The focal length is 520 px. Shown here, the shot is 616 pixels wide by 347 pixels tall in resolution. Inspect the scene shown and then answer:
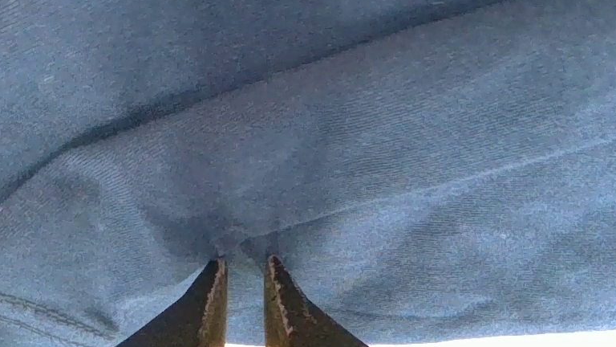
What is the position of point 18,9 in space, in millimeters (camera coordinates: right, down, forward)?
(-58, -33, 99)

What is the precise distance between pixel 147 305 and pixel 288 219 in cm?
6.2

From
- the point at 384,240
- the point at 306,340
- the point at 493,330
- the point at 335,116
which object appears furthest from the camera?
the point at 493,330

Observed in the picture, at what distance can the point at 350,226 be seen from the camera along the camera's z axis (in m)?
0.131

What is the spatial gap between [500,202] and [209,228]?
0.229ft

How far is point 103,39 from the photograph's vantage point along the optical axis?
0.344 feet

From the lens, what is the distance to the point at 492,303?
0.152 metres

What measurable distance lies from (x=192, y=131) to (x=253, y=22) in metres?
0.026

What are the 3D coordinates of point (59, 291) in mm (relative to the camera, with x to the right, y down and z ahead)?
(-72, 34, 142)

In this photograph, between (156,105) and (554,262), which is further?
(554,262)

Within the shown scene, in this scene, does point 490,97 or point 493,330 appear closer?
point 490,97

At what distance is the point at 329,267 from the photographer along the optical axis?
139 mm

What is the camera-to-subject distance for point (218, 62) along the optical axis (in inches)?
4.29

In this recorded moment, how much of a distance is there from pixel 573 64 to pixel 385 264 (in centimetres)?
6.6

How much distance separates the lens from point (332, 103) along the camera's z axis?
0.106 metres

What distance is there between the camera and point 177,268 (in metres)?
0.140

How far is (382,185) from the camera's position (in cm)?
11.5

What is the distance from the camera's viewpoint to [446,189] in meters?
0.125

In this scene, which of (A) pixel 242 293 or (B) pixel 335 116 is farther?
(A) pixel 242 293

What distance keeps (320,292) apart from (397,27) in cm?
7.6

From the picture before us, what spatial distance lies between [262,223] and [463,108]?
0.053 meters

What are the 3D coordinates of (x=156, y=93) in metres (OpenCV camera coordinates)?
(-0.034, -0.018, 0.114)

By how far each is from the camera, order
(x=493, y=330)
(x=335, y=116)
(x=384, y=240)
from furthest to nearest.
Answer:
(x=493, y=330) > (x=384, y=240) > (x=335, y=116)
